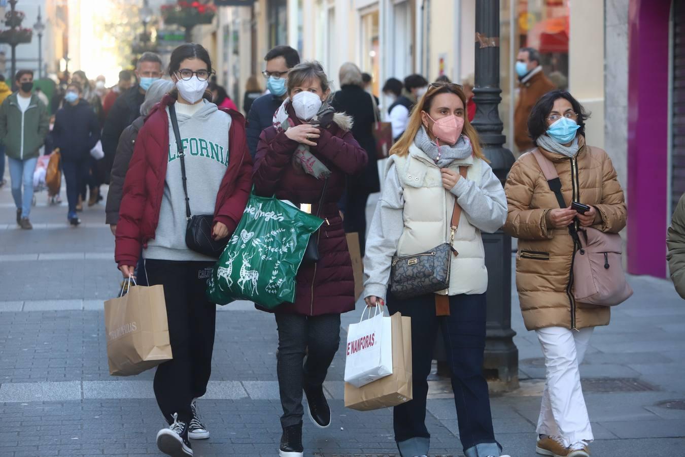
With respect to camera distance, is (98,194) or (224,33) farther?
(224,33)

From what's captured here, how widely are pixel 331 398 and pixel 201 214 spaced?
1.75 metres

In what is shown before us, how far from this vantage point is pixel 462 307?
4.78m

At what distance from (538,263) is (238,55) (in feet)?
122

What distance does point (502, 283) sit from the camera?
6449 millimetres

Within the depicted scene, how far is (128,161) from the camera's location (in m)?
6.57

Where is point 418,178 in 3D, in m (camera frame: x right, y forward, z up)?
(0.33, 4.76, 0.22)

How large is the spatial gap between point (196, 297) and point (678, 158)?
675 cm

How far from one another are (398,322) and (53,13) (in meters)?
42.9

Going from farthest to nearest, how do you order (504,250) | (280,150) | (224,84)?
(224,84), (504,250), (280,150)

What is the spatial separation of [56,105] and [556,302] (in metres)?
23.6

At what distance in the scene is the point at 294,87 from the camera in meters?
5.14

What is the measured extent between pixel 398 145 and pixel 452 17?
11.6 m

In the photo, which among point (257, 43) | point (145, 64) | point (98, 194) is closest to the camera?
point (145, 64)

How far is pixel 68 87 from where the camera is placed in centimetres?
1639

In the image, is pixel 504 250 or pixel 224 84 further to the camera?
pixel 224 84

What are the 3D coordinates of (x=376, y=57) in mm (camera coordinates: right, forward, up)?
(681, 21938, 3454)

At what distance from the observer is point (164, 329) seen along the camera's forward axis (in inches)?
190

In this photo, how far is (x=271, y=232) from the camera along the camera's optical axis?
496cm

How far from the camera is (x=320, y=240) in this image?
509 centimetres

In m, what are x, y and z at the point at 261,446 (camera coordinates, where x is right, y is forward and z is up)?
(-0.40, 5.31, -1.06)

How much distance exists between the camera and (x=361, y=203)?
10336 millimetres
